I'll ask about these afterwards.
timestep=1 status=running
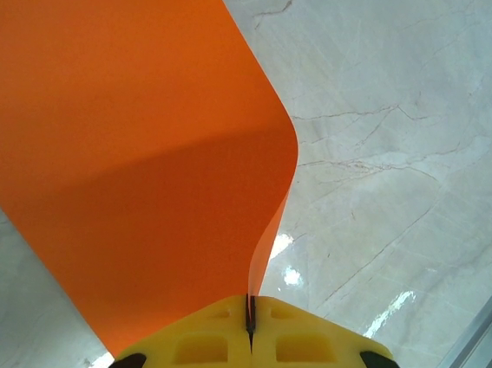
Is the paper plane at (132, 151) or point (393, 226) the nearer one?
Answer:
Closer: the paper plane at (132, 151)
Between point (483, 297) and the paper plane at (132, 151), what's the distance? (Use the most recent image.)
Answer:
I'd say 26.1 cm.
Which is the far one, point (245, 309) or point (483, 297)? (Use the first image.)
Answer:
Point (483, 297) is the more distant one.
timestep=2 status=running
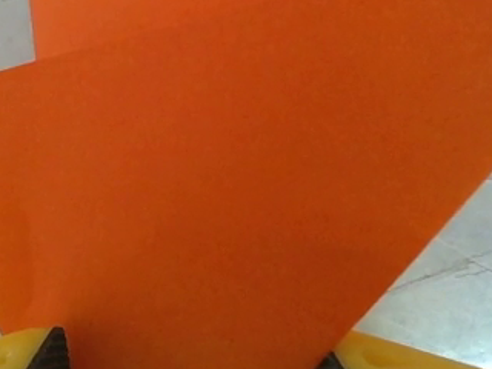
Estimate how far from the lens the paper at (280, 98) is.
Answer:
It's 9.0 cm away.
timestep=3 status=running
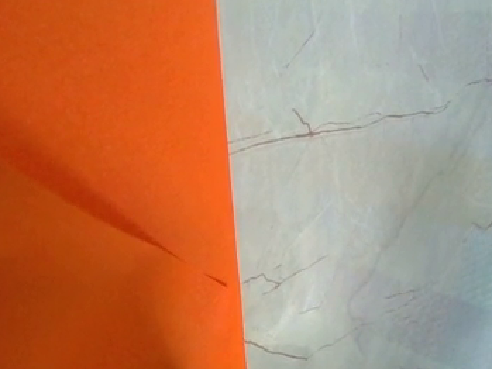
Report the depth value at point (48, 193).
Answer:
It's roughly 6.4 cm from the lens.
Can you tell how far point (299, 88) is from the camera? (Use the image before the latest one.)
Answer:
Roughly 8.9 cm.
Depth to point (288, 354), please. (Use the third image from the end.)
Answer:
Point (288, 354) sits about 7.2 cm away.
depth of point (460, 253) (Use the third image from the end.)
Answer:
About 23.1 cm from the camera.
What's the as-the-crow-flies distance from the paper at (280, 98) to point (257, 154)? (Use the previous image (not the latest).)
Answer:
Best guess: 0.9 cm.
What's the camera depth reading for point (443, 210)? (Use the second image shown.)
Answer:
The camera is 8.9 cm from point (443, 210).
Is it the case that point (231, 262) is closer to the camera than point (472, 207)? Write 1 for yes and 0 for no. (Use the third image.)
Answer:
1
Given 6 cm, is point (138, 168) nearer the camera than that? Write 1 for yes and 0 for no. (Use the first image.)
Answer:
0
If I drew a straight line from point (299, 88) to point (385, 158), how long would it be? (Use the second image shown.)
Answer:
Estimated: 1.6 cm.
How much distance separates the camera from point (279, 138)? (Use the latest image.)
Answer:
It's 9.8 cm away.
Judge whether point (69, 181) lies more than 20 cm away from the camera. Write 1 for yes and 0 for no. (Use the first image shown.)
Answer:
0
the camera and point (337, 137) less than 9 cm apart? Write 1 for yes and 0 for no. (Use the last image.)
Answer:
0
